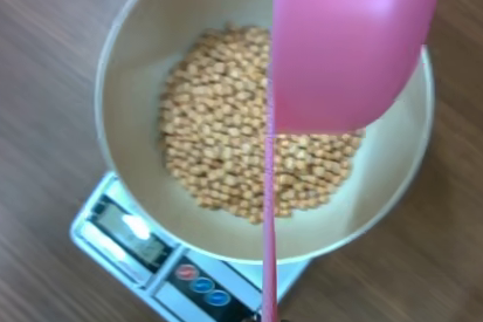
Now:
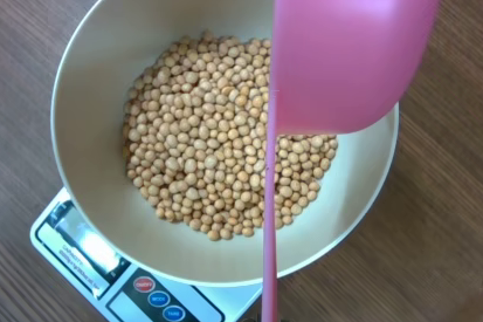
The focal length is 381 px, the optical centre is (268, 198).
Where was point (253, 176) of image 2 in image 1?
[287, 158]
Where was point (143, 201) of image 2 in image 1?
[183, 191]
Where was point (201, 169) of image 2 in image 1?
[237, 155]
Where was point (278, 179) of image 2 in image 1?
[312, 160]
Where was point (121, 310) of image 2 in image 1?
[166, 299]
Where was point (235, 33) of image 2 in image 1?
[257, 22]
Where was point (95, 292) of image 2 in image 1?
[139, 283]
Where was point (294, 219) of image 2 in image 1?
[329, 198]
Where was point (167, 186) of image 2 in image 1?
[206, 175]
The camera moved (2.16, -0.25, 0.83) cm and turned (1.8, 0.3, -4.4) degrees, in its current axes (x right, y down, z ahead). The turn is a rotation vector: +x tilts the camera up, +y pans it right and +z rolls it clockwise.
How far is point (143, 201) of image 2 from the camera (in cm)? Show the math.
Same point in image 1: (183, 191)
Lens distortion: small
With the camera's turn undone = (183, 191) rotated by (-1.8, -0.3, 4.4) degrees = (181, 196)
Disparity in x = 181 - 143 = 38 px
Pixels from centre = 181 - 268 = -87 px
Depth = (focal length × move right - pixels from centre × move ahead) / disparity = (381 × 2.16 - (-87) × 0.83) / 38 = (822.96 - (-72.21)) / 38 = 895.17 / 38 = 23.6 cm
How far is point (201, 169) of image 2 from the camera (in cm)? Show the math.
Same point in image 1: (237, 155)
Lens distortion: small
With the camera's turn undone = (237, 155) rotated by (-1.8, -0.3, 4.4) degrees = (238, 165)
Disparity in x = 238 - 201 = 37 px
Pixels from centre = 238 - 268 = -30 px
Depth = (focal length × move right - pixels from centre × move ahead) / disparity = (381 × 2.16 - (-30) × 0.83) / 37 = (822.96 - (-24.9)) / 37 = 847.86 / 37 = 22.9 cm
